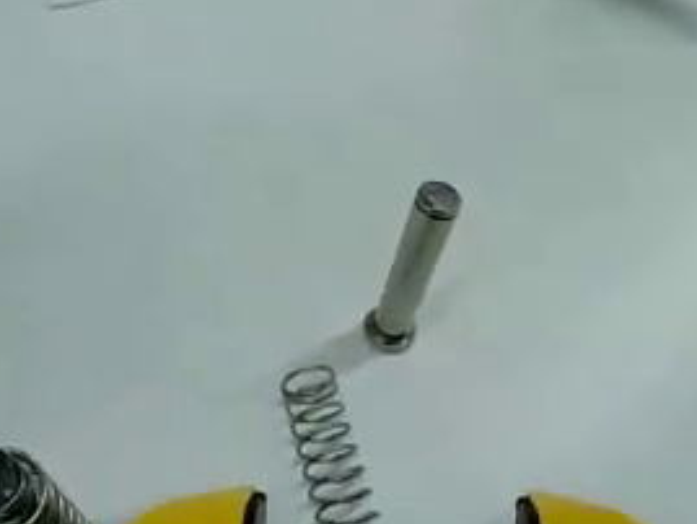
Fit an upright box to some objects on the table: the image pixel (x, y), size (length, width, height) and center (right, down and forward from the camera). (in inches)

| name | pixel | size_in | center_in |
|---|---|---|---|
| thin metal rod | [392, 322] | [0.6, 0.4, 2.3] | [0.7, 0.2, 6.0] |

